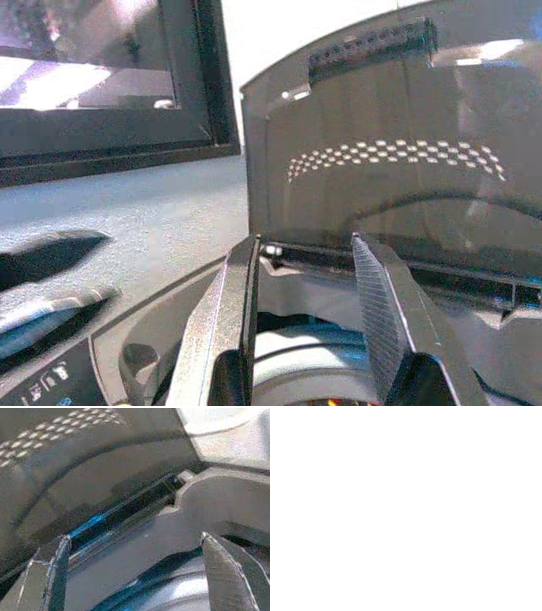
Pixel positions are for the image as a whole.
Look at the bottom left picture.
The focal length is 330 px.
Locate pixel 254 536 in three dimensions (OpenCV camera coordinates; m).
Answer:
(0.142, 0.032, 0.418)

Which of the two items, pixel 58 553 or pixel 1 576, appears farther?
pixel 1 576

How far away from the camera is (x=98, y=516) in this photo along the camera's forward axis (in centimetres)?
44.7

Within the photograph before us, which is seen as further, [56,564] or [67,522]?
[67,522]

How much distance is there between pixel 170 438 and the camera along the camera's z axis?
1.555 feet

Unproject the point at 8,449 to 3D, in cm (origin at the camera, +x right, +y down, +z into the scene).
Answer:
(-15.3, -7.3, 38.6)

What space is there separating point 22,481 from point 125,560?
0.549 ft

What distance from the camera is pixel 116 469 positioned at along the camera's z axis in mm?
450

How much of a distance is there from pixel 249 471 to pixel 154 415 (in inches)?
5.73

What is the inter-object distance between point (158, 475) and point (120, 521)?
0.297 feet

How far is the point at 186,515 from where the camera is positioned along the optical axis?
0.449 metres

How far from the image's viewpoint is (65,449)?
0.416 metres

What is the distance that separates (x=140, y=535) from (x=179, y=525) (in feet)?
0.185

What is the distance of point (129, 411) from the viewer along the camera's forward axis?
1.454 feet

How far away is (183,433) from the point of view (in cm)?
48.0

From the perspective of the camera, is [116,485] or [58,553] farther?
[116,485]

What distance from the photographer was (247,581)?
85 millimetres
